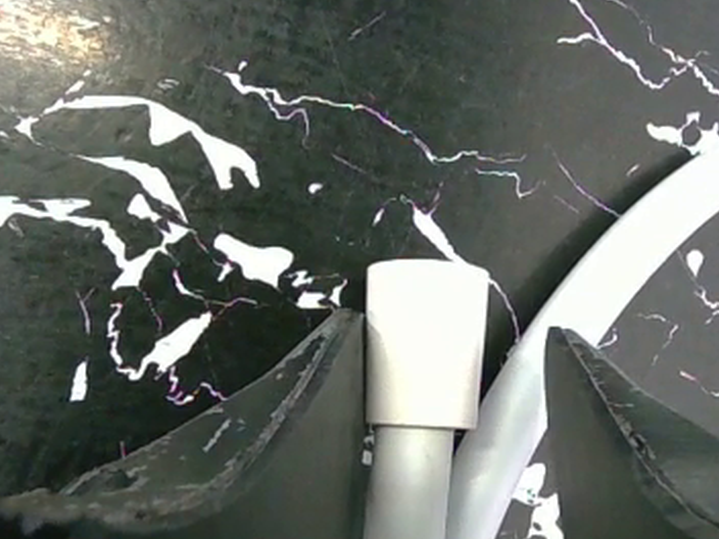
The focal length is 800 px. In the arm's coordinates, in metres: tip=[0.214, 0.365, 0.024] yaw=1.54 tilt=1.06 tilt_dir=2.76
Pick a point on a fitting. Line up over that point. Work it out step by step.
Fitting: pixel (421, 339)
Where the gripper would land: (443, 339)
Error right in the image ≈ -0.007 m
Error up in the image ≈ 0.000 m
Image right, in the arm's axes = (cos(yaw), sin(yaw)) = (cos(1.54), sin(1.54)) = (0.031, 1.000)
Image up, in the arm's axes = (-sin(yaw), cos(yaw)) = (-1.000, 0.031)
Move = error right × image right + error up × image up = -0.007 × (0.031, 1.000) + 0.000 × (-1.000, 0.031) = (0.000, -0.007) m
New position = tip + move = (0.214, 0.365) + (0.000, -0.007) = (0.214, 0.358) m
Distance to move = √(0.000² + (-0.007)²) = 0.007 m
Lined up before moving (within 0.02 m)? 0.007 < 0.02, so yes
